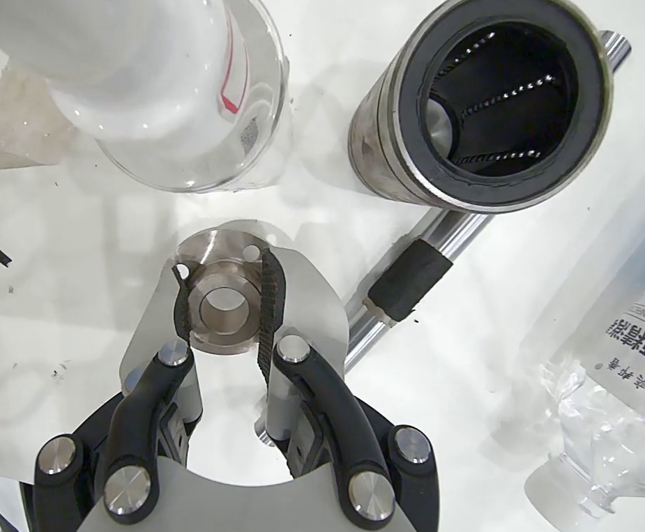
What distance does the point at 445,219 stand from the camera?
149 mm

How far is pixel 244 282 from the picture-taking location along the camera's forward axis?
11.9 cm

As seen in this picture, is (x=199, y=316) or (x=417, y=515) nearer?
(x=417, y=515)

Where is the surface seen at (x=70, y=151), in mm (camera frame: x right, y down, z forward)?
(-122, -55, 140)

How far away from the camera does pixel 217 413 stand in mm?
174

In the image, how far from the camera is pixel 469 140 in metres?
0.126

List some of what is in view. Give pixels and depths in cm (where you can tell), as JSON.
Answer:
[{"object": "steel rod", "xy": [427, 262], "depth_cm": 14.6}, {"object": "white cap", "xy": [190, 67]}, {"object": "crumpled plastic bottle", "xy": [636, 394]}, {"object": "small flanged metal bushing", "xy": [223, 240], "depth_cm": 12.0}, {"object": "black-lined steel cylinder", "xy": [476, 109], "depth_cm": 11.7}]

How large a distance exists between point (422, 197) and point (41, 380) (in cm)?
21.9

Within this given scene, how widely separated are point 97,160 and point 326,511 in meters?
0.166

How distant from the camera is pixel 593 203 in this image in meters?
0.161

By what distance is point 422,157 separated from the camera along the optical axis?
0.271 feet

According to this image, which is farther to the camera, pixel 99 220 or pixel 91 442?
pixel 99 220

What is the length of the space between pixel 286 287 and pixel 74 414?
0.561ft

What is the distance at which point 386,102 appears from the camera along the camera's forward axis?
3.35 inches

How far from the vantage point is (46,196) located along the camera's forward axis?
0.144 m

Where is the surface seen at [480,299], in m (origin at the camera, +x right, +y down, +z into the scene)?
(0.071, 0.017, 0.168)

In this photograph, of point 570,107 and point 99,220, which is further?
point 99,220

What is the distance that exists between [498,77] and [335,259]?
91mm
